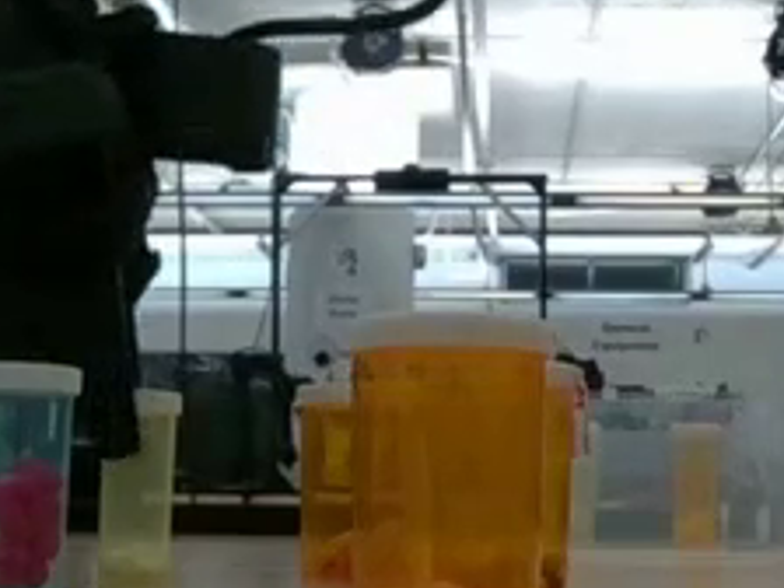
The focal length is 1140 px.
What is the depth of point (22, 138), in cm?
28.1
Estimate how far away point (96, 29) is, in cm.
35.6
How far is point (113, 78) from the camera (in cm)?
28.9
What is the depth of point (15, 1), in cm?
34.8
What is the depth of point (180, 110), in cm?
36.1
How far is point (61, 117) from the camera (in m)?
0.284
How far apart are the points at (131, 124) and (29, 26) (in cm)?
8.9
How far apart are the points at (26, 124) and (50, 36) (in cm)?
8.5
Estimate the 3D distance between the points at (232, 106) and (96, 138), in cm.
8.6
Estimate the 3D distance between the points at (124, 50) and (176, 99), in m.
0.022
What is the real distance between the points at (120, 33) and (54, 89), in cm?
8.7
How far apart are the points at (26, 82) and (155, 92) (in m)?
0.079
